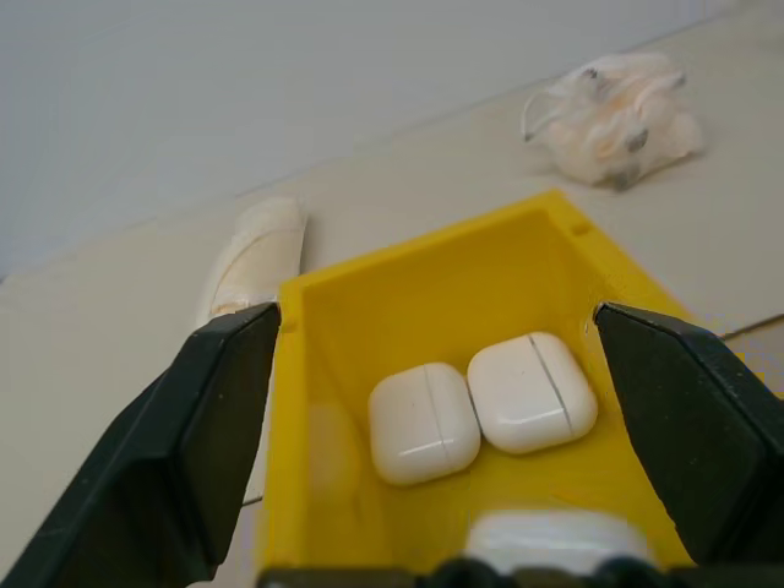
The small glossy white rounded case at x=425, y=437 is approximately 3.9 cm in width.
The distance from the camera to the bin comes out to 18.8 cm.
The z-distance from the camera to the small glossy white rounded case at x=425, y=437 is 17.8 cm.
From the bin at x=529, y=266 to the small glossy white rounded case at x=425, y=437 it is 7.7 cm.
